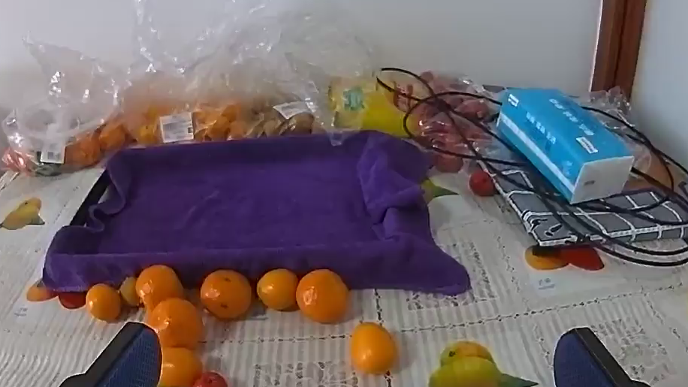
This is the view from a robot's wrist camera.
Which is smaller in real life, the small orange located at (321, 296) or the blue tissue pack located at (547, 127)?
the small orange
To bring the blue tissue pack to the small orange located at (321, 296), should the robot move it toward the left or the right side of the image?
left
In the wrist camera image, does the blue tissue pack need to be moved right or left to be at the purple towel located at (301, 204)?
left
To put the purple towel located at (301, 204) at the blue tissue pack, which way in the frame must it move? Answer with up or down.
up
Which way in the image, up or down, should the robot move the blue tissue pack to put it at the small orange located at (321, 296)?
down
